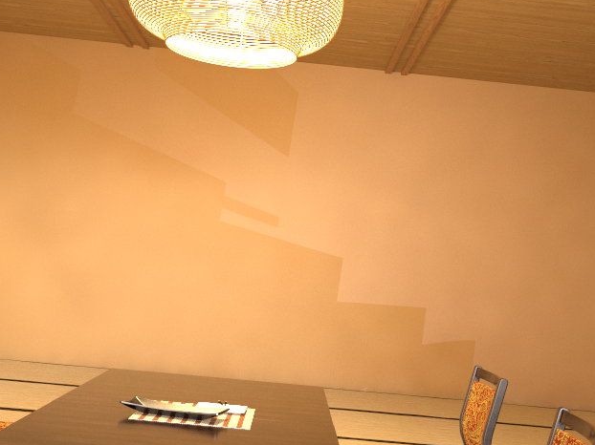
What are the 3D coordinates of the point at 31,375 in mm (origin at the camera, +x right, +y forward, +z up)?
(-1827, 5813, -1054)

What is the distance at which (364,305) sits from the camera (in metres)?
6.56

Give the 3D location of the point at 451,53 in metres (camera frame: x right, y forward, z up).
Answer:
(1.07, 5.99, 1.18)

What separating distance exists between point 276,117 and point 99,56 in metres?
1.44

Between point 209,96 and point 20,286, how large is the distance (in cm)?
206

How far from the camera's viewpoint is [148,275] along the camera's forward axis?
21.5 ft

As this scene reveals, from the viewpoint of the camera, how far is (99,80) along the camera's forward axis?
21.8 feet

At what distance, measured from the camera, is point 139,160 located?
661 centimetres

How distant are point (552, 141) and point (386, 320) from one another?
191cm

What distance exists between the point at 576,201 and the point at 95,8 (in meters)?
3.84

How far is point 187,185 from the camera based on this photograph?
6.60 metres

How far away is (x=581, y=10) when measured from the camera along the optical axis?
482 cm

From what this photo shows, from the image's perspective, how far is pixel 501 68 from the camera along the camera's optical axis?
246 inches

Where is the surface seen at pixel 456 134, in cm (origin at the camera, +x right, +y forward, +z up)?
(124, 664, 69)

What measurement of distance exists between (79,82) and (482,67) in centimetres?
305

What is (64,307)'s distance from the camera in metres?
6.55

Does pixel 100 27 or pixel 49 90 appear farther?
pixel 49 90

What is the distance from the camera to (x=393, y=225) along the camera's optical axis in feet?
21.7

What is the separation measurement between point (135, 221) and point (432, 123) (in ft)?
7.96
